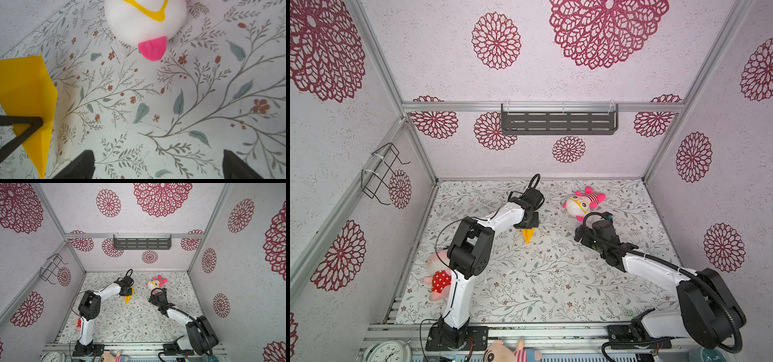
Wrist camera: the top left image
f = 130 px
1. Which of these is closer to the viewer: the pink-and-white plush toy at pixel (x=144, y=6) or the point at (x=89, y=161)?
From the camera's viewpoint, the closer of the pink-and-white plush toy at pixel (x=144, y=6) and the point at (x=89, y=161) is the point at (x=89, y=161).
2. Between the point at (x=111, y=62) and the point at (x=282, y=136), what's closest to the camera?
Measured from the camera, the closer of the point at (x=111, y=62) and the point at (x=282, y=136) is the point at (x=282, y=136).
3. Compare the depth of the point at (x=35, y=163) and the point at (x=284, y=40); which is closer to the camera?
Weighing the point at (x=35, y=163) against the point at (x=284, y=40) for camera distance, the nearer is the point at (x=284, y=40).
